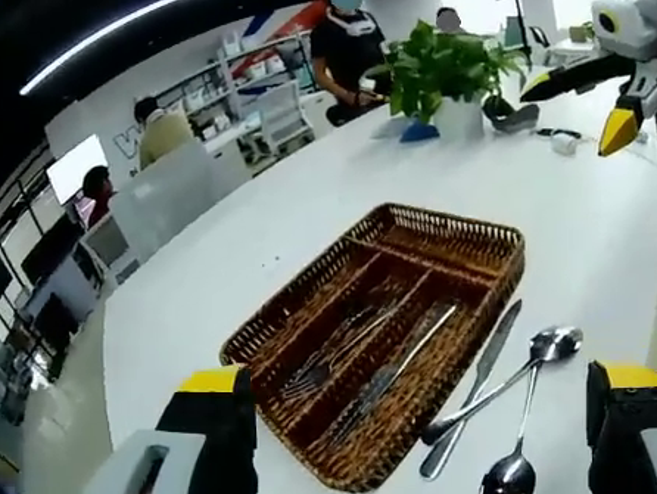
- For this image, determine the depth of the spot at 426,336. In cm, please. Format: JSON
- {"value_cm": 33.0}
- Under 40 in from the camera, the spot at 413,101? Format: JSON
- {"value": true}
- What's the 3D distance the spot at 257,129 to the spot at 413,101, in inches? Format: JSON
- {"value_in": 94.9}
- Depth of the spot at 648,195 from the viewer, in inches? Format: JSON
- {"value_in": 12.2}
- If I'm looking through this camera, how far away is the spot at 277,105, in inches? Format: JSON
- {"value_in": 103.5}
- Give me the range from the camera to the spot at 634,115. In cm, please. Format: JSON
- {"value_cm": 14.3}
